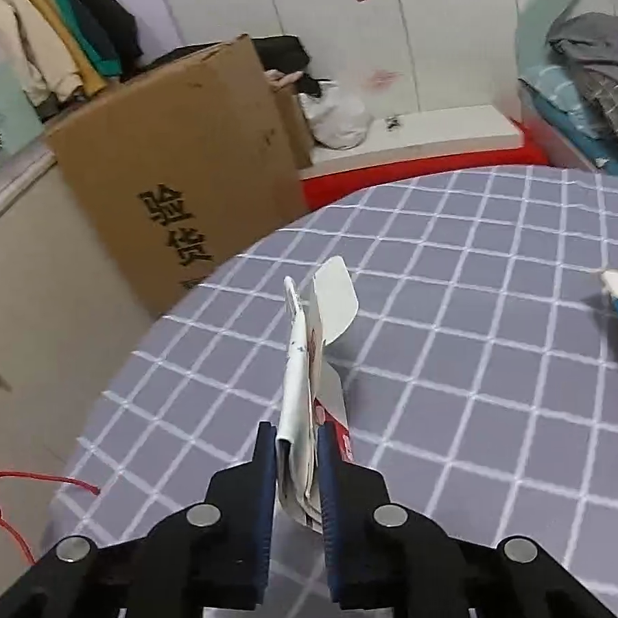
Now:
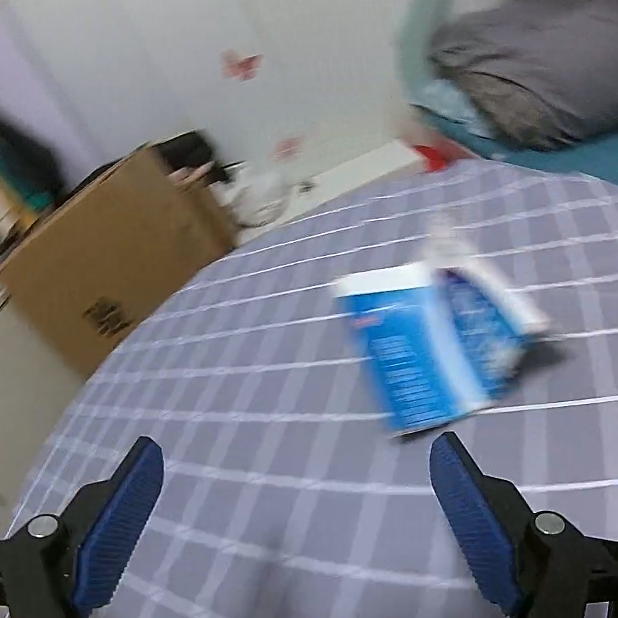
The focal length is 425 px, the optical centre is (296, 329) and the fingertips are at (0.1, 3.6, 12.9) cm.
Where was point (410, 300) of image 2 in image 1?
out of view
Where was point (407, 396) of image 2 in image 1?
out of view
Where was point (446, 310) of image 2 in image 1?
out of view
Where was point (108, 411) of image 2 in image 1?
[246, 336]
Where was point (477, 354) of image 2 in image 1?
out of view
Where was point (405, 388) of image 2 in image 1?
out of view
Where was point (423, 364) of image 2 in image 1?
out of view
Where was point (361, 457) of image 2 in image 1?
out of view
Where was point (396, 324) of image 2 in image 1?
out of view
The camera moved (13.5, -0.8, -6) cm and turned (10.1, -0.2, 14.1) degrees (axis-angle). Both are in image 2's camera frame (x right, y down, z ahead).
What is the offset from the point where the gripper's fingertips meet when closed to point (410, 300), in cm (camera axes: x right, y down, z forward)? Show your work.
Same point in image 1: out of view, so can't triangulate
Estimated depth ≈ 23.4 cm
Right of the camera = (x − centre x) × depth / focal length = (410 − 296) × 23.4 / 425 = 6.3 cm
Down from the camera = (y − centre y) × depth / focal length = (300 − 329) × 23.4 / 425 = -1.6 cm
From the fingertips = (right, down, depth) − fingertips = (6.3, -1.6, 23.4) − (0.1, 3.6, 12.9) = (6.2, -5.2, 10.5) cm
Would closing now pinch that exact spot? no
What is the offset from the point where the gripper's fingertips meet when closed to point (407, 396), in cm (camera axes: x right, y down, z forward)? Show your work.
Same point in image 1: out of view, so can't triangulate
Estimated depth ≈ 18.7 cm
Right of the camera = (x − centre x) × depth / focal length = (407 − 296) × 18.7 / 425 = 4.9 cm
Down from the camera = (y − centre y) × depth / focal length = (396 − 329) × 18.7 / 425 = 2.9 cm
From the fingertips = (right, down, depth) − fingertips = (4.9, 2.9, 18.7) − (0.1, 3.6, 12.9) = (4.8, -0.7, 5.8) cm
Would closing now pinch that exact spot? no
